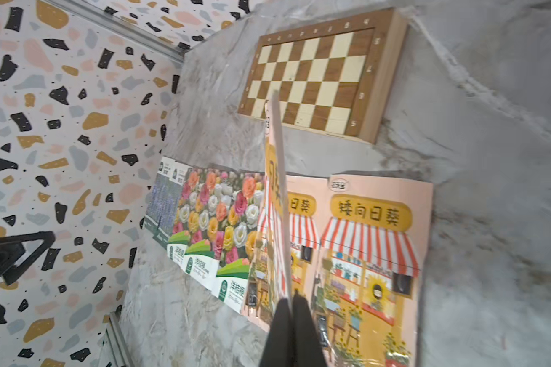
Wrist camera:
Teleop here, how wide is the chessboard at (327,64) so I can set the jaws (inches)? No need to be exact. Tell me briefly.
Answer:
To fit around the chessboard at (327,64), the fingers should spread 5 in.
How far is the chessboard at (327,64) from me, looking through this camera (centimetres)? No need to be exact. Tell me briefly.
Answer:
In camera coordinates, the chessboard at (327,64) has a depth of 31 cm.
